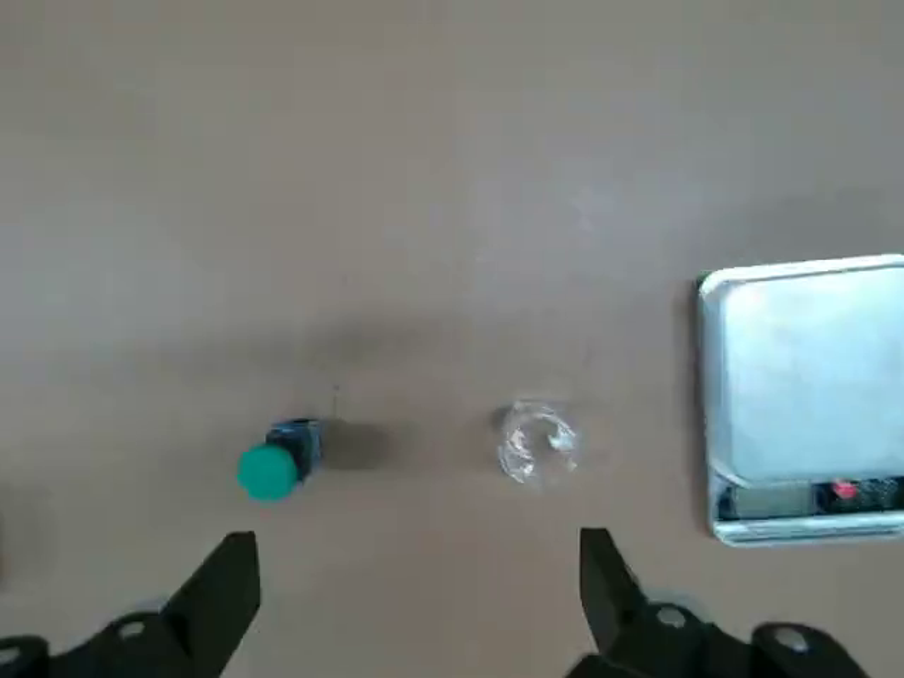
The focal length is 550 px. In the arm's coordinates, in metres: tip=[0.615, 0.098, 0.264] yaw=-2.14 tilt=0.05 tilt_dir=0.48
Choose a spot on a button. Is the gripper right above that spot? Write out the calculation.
Button: at (276, 466)
Spot straight below the gripper: (460, 383)
Offset right in the image ≈ -0.113 m
Offset up in the image ≈ -0.040 m
Image right, in the arm's axes = (cos(yaw), sin(yaw)) = (cos(-2.14), sin(-2.14)) = (-0.539, -0.842)
Image up, in the arm's axes = (-sin(yaw), cos(yaw)) = (0.842, -0.539)
Move = offset right * image right + offset up * image up = -0.113 * (-0.539, -0.842) + (-0.040) * (0.842, -0.539) = (0.027, 0.117) m
Goal = tip + move = (0.615, 0.098) + (0.027, 0.117) = (0.642, 0.215) m
Distance to move = sqrt(0.027^2 + 0.117^2) = 0.120 m
Lined up (within 0.02 m)? 0.120 >= 0.02, so no
